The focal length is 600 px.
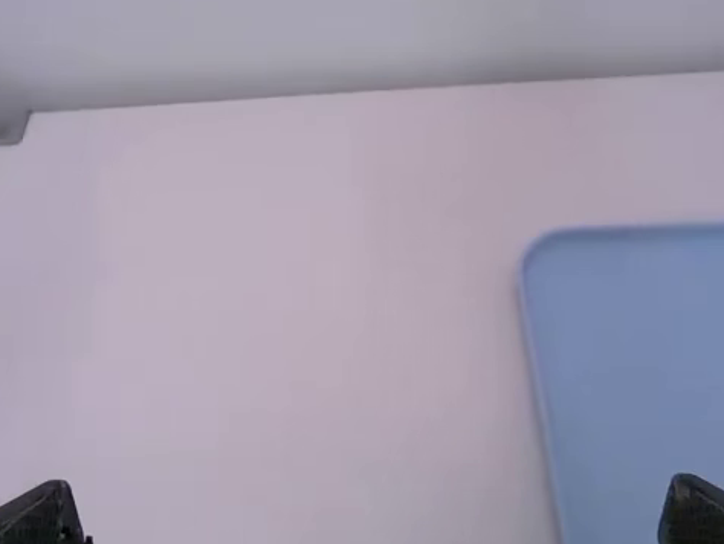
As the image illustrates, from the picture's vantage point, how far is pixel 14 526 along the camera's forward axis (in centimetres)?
7.8

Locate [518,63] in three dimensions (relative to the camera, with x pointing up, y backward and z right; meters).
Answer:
(0.154, -0.447, 0.116)

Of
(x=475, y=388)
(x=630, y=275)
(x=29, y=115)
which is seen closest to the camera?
(x=475, y=388)

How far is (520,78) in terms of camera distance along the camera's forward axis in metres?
0.459

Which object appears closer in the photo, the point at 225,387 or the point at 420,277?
the point at 225,387

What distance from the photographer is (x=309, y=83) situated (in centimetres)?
45.6

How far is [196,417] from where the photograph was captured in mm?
310

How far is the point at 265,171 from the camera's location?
0.400m

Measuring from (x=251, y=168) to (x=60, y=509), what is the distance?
0.331m

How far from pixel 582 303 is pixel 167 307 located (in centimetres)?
23.7

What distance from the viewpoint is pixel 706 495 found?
0.081 metres

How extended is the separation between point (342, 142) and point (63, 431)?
9.63 inches

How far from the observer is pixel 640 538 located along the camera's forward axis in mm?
268

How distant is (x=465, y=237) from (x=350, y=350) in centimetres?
10.1

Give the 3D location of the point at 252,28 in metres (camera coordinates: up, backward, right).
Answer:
(0.167, -0.416, -0.075)

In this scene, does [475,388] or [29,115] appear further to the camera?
[29,115]

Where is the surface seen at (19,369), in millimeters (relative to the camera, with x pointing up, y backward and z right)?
(-54, -330, -190)

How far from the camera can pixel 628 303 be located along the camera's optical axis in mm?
333

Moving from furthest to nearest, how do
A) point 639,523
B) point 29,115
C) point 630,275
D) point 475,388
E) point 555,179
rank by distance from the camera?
point 29,115 → point 555,179 → point 630,275 → point 475,388 → point 639,523

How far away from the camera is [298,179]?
0.394 metres

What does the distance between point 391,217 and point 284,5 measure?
0.532 ft

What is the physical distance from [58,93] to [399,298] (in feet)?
1.026
